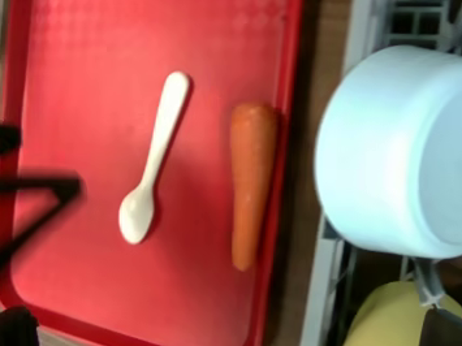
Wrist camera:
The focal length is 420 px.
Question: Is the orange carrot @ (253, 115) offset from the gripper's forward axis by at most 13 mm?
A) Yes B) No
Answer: B

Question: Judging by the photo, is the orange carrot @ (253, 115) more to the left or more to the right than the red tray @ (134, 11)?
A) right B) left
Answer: A

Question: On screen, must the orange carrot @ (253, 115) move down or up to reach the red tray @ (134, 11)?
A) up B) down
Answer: A

